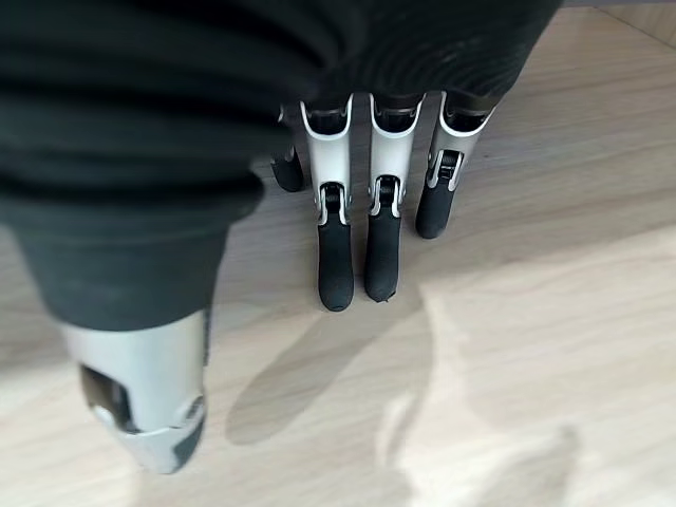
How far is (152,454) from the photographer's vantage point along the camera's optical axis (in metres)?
0.085

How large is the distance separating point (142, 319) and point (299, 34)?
5.6cm

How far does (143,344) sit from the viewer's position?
0.066m

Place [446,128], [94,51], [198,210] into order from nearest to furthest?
[94,51]
[198,210]
[446,128]

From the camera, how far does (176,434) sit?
0.274 feet

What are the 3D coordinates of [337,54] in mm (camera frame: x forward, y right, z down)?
(62, 3, -40)

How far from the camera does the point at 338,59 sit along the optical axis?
64 millimetres

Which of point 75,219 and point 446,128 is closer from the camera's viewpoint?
point 75,219

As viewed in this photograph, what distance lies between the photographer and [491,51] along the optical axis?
73 millimetres

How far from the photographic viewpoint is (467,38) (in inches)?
2.77

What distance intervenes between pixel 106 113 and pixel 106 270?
0.081ft

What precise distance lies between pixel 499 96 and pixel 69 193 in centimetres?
10.6

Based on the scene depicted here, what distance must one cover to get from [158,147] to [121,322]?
0.033 meters

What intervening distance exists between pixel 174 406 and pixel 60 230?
4.9 centimetres

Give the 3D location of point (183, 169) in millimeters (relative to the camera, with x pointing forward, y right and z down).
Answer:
(52, -22, -16)

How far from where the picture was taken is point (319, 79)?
0.210 feet

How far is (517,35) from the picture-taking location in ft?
0.229

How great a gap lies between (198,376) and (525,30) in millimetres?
107

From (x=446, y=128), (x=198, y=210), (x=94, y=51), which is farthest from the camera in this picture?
(x=446, y=128)

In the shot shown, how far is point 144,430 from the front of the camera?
0.256ft

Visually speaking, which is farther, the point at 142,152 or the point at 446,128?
the point at 446,128

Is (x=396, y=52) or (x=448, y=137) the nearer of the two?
(x=396, y=52)

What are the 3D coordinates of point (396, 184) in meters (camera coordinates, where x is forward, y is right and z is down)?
(0.144, 0.032, -0.037)
